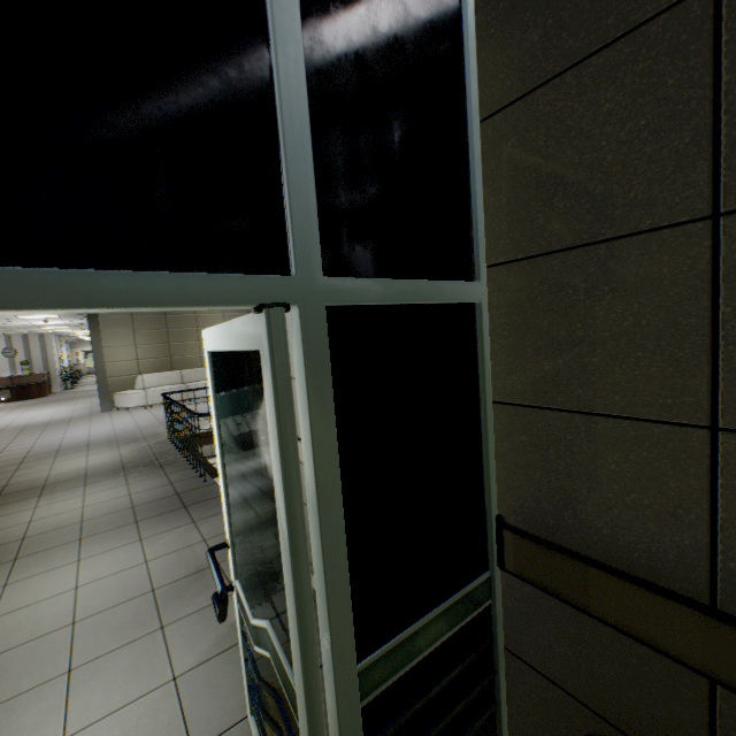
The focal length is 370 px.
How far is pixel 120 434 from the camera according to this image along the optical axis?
8.68m

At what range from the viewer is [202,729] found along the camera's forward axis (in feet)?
6.05

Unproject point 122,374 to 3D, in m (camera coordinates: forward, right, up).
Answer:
(12.37, -8.25, -0.21)

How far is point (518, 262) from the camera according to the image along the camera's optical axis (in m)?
1.21

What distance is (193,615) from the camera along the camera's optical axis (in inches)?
104

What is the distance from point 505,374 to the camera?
1299mm

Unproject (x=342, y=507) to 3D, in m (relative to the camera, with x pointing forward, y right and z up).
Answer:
(0.97, -0.07, -0.37)

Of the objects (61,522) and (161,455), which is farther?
(161,455)

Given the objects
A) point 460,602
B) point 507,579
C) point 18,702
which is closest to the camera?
point 460,602

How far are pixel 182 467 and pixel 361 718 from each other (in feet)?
18.8

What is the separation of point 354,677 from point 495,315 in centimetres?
118

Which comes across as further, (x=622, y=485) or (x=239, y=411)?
(x=239, y=411)

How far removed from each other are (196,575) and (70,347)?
41.7 m

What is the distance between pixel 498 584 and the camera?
1.41 meters

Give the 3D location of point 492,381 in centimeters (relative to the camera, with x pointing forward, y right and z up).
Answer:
(134, 46, -5)

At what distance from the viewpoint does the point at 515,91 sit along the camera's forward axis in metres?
1.15

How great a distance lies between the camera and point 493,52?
119cm

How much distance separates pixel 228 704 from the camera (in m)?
1.96

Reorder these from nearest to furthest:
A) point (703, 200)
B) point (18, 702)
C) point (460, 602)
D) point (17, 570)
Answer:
point (703, 200) < point (460, 602) < point (18, 702) < point (17, 570)

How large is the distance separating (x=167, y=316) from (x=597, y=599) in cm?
1456

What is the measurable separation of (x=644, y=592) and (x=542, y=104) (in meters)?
1.40

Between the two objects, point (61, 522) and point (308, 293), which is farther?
point (61, 522)

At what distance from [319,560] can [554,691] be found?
106 centimetres
